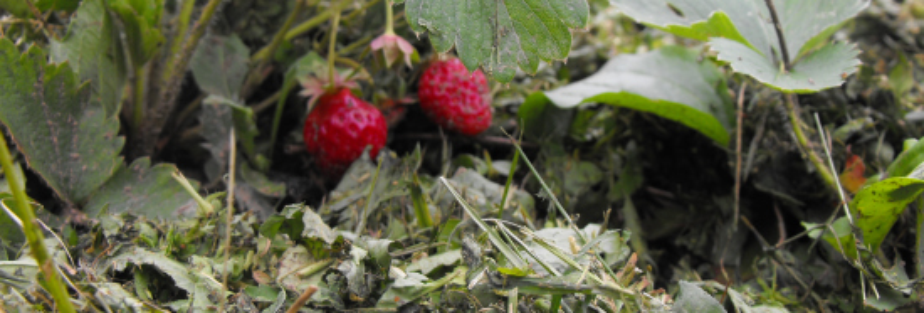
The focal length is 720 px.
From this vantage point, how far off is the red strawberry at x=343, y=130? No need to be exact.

20 centimeters

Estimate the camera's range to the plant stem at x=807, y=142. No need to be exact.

19 centimeters

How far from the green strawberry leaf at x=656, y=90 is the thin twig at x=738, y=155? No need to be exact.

3 centimeters

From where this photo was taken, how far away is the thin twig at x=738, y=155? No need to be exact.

20 centimeters

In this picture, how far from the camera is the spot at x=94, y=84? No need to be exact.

18 centimeters

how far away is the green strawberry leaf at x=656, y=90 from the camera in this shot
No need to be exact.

21 centimeters

